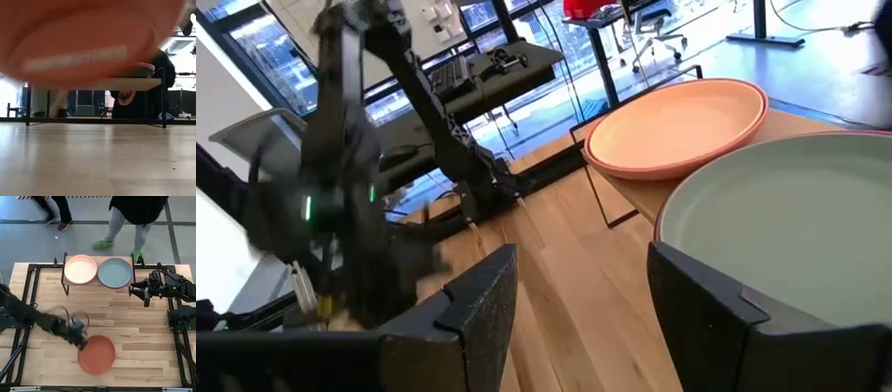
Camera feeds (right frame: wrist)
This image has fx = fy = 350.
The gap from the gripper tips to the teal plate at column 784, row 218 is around 9 in.
